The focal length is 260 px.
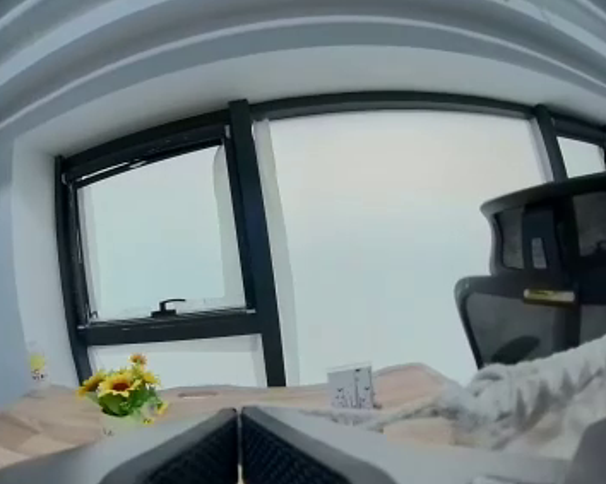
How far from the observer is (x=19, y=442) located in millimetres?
251

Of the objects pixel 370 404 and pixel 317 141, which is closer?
pixel 370 404

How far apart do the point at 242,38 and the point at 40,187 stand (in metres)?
1.036

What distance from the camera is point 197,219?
1.012 m

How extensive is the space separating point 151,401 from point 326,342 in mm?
747

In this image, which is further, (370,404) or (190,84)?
(190,84)

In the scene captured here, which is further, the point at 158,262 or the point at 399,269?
the point at 399,269

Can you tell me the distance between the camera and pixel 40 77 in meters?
0.639

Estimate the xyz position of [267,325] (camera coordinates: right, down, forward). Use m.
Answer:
(-0.122, 0.310, 0.920)

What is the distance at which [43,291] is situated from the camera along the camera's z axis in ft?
2.280

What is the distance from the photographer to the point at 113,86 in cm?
70.4

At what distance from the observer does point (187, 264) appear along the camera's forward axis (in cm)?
99.8

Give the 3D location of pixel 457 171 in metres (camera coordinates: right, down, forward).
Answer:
(0.717, -0.327, 1.171)

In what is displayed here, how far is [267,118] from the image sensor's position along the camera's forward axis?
1.075 metres

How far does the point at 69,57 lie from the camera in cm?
64.3

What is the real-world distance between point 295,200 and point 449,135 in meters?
0.806

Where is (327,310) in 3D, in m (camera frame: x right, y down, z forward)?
(0.107, 0.275, 1.049)

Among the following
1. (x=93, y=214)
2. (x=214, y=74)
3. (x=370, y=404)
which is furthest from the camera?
(x=93, y=214)

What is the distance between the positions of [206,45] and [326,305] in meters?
1.067

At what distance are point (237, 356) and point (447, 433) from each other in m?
0.785

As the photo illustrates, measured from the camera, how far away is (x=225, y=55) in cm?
75.6

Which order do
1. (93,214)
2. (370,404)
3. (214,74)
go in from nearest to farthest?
1. (370,404)
2. (214,74)
3. (93,214)

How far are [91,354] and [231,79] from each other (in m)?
1.328
